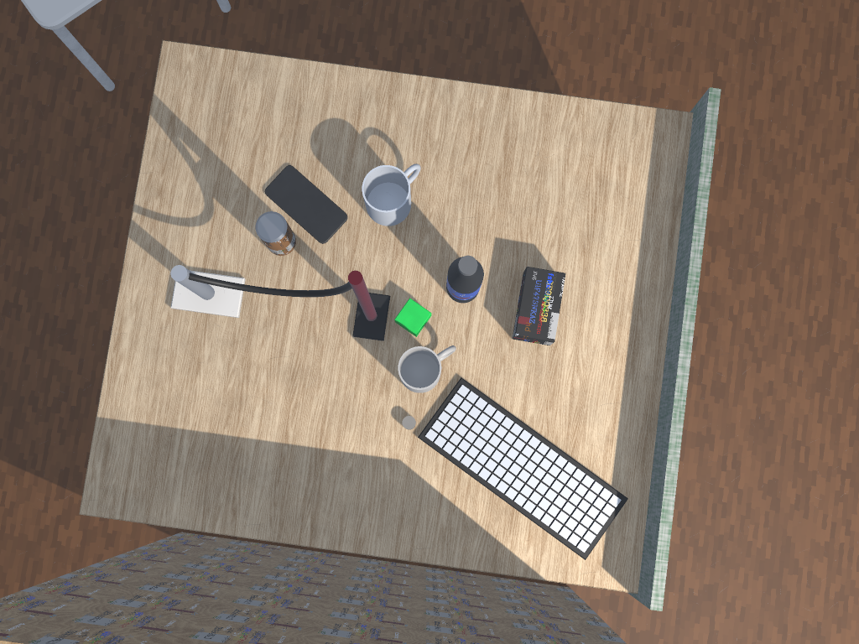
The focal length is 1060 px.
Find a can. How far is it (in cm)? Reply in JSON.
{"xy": [275, 233], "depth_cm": 176.5}
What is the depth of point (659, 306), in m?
1.89
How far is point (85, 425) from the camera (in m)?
2.76
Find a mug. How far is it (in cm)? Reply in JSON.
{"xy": [388, 194], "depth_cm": 190.6}
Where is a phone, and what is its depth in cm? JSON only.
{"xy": [306, 204], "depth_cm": 189.9}
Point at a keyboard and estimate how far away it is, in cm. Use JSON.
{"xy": [523, 468], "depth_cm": 184.2}
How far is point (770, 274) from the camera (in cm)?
281.3
